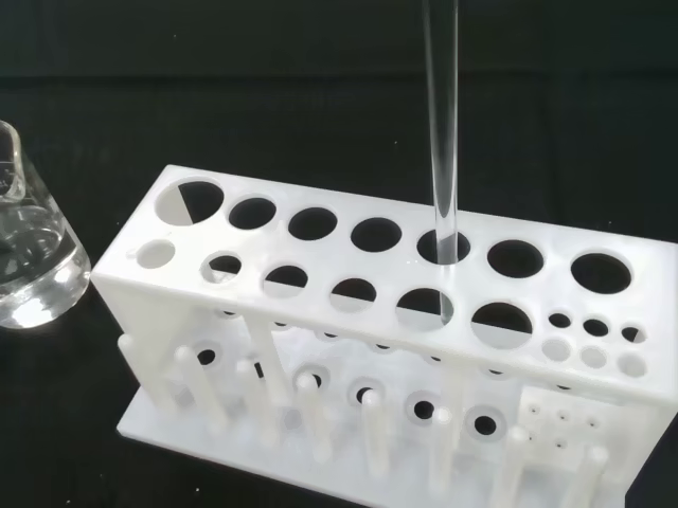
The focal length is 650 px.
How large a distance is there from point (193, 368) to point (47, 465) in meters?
0.101

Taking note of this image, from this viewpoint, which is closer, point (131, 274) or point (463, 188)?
point (131, 274)

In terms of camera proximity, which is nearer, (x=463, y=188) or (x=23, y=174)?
(x=23, y=174)

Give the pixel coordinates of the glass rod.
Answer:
[441,116]

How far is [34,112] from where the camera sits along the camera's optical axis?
0.501 m

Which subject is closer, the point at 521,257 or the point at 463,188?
the point at 521,257

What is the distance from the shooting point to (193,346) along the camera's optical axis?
13.43 inches

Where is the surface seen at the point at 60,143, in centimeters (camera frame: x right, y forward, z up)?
(-20.4, 47.4, 8.1)

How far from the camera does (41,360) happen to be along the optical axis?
351 mm

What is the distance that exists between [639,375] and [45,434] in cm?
27.1

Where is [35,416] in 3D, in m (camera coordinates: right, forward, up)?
(-0.154, 0.329, -0.081)

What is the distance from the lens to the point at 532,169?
415mm

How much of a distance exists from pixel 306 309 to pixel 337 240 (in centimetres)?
3.6

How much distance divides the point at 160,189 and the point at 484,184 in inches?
8.14

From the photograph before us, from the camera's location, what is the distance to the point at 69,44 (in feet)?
1.838

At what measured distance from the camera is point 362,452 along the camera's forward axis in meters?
0.296

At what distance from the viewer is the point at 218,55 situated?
1.743ft

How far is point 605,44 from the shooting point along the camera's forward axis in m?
0.496
